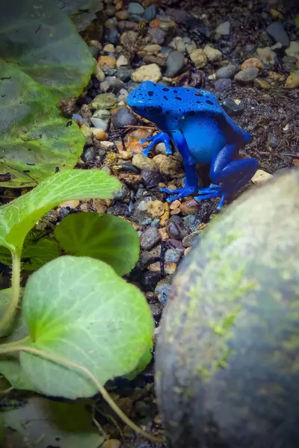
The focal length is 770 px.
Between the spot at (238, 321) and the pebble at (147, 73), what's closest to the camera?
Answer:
spot at (238, 321)
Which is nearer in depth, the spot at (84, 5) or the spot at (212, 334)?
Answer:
spot at (212, 334)
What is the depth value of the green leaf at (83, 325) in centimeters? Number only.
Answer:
17.2
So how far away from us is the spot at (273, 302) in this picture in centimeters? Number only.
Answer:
15.4
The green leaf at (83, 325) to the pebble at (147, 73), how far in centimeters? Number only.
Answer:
12.5
